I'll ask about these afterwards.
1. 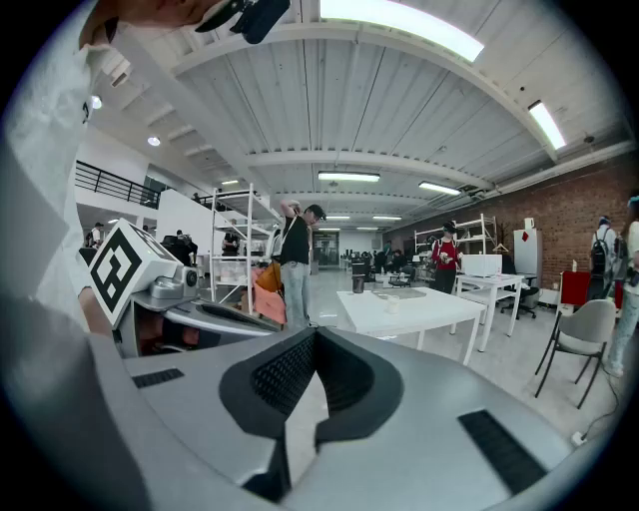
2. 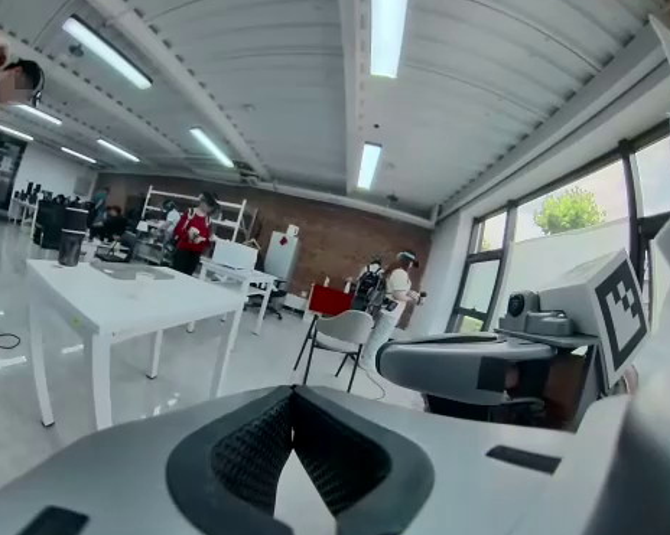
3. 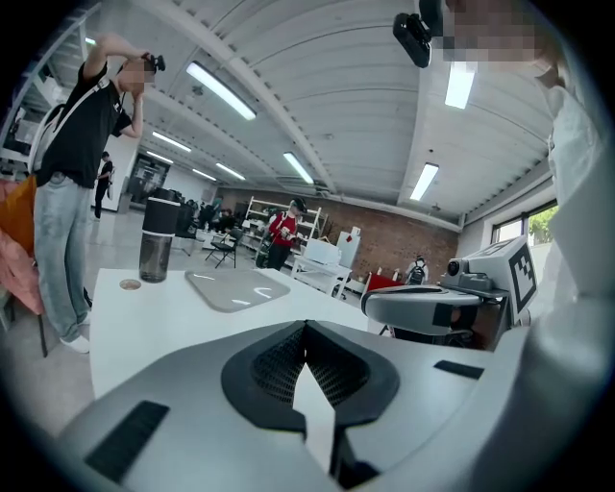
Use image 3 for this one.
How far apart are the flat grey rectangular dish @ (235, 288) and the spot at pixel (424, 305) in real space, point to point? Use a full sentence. The Euclidean distance from the flat grey rectangular dish @ (235, 288) to the spot at pixel (424, 305) measures 0.5 m.
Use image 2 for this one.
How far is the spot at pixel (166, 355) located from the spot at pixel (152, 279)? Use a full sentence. The actual distance between the spot at pixel (166, 355) and the spot at pixel (152, 279) is close to 1.3 m.
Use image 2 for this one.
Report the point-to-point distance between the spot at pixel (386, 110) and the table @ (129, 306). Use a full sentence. The 3D distance between the spot at pixel (386, 110) and the table @ (129, 306) comes to 2.8 m.
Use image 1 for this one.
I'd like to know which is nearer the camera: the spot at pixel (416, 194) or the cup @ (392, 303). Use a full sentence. Of the spot at pixel (416, 194) and the cup @ (392, 303), the camera is closer to the cup @ (392, 303).
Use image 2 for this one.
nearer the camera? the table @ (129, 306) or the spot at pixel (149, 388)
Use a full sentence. Weighing the table @ (129, 306) against the spot at pixel (149, 388) for camera distance, the nearer is the table @ (129, 306).
